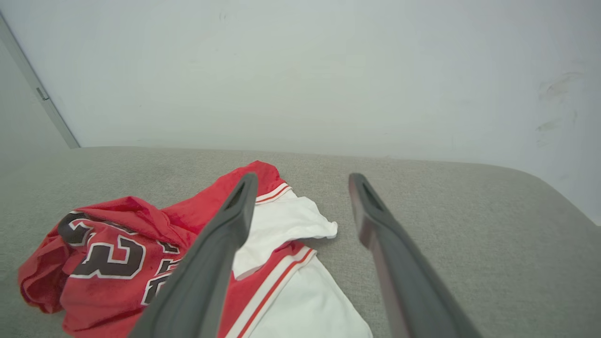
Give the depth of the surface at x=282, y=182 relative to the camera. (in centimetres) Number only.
35.7

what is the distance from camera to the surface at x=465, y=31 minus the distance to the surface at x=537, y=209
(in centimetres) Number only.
13.0

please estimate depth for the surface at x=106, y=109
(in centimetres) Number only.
69.0

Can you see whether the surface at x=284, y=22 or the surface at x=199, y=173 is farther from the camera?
surface at x=284, y=22

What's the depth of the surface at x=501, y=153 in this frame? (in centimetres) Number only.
55.2

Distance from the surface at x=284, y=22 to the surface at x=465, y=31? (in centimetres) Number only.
36.9

